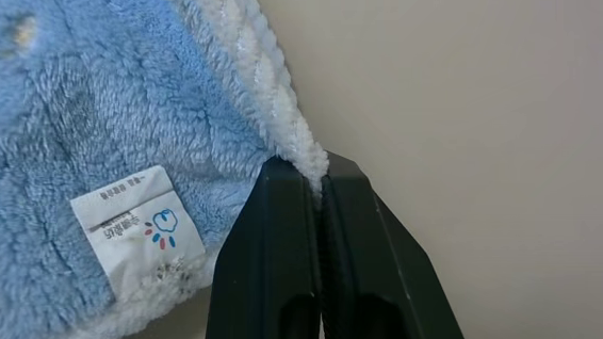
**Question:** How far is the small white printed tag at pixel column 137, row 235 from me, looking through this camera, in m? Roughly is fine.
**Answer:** 0.09m from the camera.

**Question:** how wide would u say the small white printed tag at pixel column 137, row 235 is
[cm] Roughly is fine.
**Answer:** Around 2cm, I'd say.

